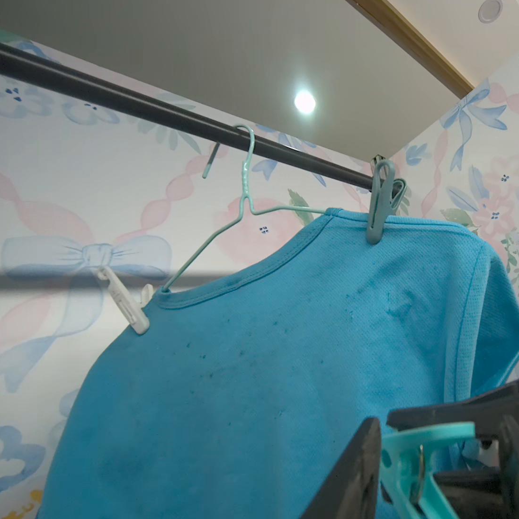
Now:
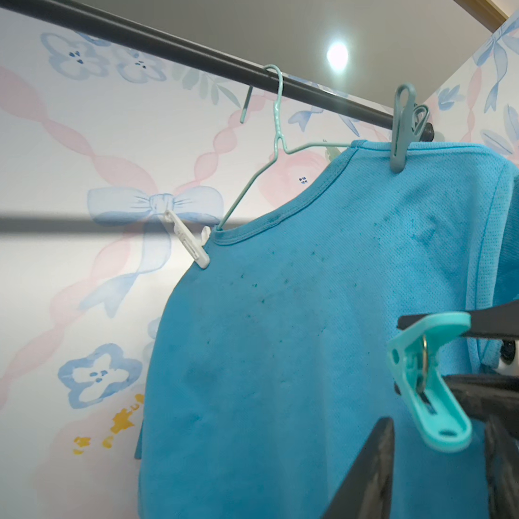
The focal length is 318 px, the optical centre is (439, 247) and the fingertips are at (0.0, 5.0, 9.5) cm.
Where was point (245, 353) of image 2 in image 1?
[183, 437]
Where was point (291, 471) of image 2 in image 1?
out of view
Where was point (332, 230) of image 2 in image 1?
[298, 299]
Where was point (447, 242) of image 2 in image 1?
[423, 318]
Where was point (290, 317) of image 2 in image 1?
[242, 396]
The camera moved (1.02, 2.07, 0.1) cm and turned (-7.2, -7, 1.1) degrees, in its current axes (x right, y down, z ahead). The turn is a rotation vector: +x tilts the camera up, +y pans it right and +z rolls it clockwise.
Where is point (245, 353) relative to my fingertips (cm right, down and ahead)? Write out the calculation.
Same point in image 1: (183, 437)
Lens distortion: small, but non-square pixels can throw off triangulation
Depth by eye ≈ 28.2 cm
Right of the camera ≈ -17.2 cm
Down from the camera ≈ 8.8 cm
Offset = (right, down, depth) − fingertips = (-17.2, 8.8, 28.2) − (0.0, 5.0, 9.5) = (-17.2, 3.8, 18.7) cm
Is that point where the fingertips would close? no
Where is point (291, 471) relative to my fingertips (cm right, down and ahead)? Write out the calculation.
Same point in image 1: out of view, so can't triangulate
Depth by eye ≈ 25.6 cm
Right of the camera ≈ -11.9 cm
Down from the camera ≈ 16.9 cm
Offset = (right, down, depth) − fingertips = (-11.9, 16.9, 25.6) − (0.0, 5.0, 9.5) = (-11.9, 11.9, 16.1) cm
Is that point where the fingertips would close? no
